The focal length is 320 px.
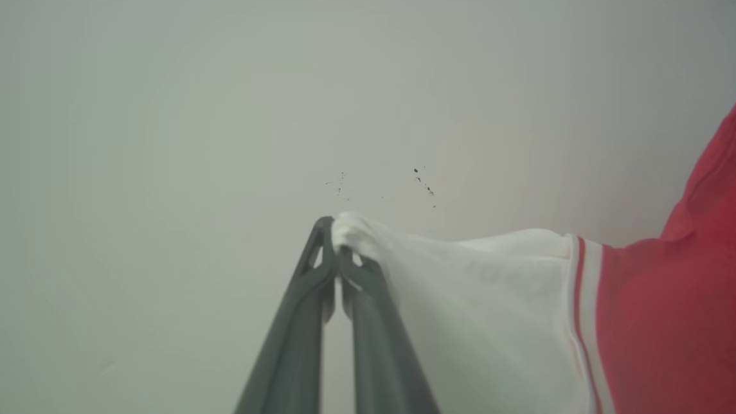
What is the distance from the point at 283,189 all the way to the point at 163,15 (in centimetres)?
25.3

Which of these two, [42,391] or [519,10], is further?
[519,10]

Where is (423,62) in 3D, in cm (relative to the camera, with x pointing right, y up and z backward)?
(7.0, 18.3, -39.9)

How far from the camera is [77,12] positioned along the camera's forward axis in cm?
33.9

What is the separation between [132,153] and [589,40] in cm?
60.2

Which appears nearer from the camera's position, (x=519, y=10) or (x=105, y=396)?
(x=105, y=396)

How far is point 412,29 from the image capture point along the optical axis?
39.5 cm

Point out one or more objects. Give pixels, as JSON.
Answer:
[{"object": "garment", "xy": [681, 315]}]

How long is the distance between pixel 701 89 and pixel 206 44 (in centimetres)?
66.8

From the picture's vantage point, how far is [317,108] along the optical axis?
0.38m

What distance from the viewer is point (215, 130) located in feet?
1.18

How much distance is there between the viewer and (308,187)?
1.221ft

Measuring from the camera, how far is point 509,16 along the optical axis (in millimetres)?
410

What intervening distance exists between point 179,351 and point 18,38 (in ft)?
1.35

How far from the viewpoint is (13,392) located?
1.000 feet

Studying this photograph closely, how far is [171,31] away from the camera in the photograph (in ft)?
1.16

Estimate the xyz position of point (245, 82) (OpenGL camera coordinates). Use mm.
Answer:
(-146, 149, -368)

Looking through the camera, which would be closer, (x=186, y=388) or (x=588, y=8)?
(x=186, y=388)
